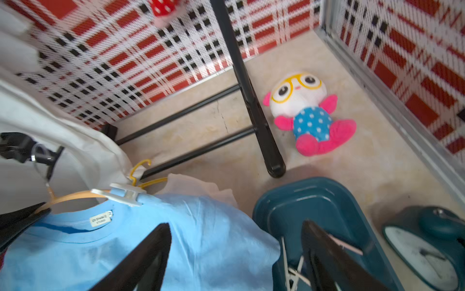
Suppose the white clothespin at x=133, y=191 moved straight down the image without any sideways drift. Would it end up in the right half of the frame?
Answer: no
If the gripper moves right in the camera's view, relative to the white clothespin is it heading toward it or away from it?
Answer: away from it
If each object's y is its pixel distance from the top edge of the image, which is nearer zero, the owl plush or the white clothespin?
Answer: the owl plush
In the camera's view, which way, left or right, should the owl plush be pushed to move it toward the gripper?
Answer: left
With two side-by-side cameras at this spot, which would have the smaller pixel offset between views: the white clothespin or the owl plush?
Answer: the owl plush
